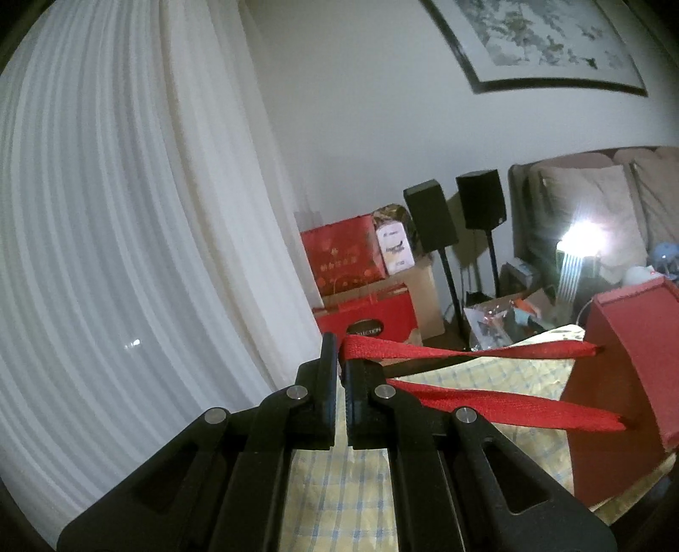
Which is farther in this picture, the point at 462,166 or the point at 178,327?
the point at 462,166

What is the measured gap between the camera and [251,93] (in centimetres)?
72.3

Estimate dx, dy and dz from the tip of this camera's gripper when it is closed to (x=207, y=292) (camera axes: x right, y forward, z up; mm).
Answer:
(-237, 303, -1)

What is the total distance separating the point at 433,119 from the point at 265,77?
851mm

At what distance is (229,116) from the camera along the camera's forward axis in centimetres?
51.8

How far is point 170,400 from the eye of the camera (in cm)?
36.2

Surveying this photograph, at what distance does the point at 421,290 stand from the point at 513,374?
47.0cm

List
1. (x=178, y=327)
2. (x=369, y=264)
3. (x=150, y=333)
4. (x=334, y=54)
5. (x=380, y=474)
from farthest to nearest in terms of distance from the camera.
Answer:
(x=334, y=54), (x=369, y=264), (x=178, y=327), (x=150, y=333), (x=380, y=474)

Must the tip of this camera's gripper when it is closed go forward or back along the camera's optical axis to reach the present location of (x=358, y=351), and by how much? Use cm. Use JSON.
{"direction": "back", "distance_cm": 2.3}

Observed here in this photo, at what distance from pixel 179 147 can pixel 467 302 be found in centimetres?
114.6

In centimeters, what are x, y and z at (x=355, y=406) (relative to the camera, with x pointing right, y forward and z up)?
(0.6, 7.5, -4.2)

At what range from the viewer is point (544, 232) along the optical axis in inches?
32.64

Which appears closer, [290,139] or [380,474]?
[380,474]

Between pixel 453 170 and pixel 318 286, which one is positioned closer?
pixel 318 286

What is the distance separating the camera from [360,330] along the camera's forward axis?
0.779 m

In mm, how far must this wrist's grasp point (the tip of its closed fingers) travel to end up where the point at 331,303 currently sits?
704

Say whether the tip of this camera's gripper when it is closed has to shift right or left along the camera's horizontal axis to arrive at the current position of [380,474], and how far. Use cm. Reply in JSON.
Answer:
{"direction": "right", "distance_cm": 6.2}

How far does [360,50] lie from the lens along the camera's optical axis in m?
0.906

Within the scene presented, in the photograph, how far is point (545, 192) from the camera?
0.776 metres

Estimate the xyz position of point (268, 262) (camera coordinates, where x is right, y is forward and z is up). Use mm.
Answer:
(-152, 560, 22)

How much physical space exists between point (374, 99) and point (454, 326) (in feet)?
3.351

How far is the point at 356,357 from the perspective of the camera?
103 millimetres

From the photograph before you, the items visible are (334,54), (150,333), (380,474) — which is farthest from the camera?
(334,54)

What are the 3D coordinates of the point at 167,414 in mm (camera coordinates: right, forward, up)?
(-310, 351, -259)

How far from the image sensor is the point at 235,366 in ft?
1.516

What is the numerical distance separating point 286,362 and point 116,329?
350 mm

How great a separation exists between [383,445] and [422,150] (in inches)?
46.69
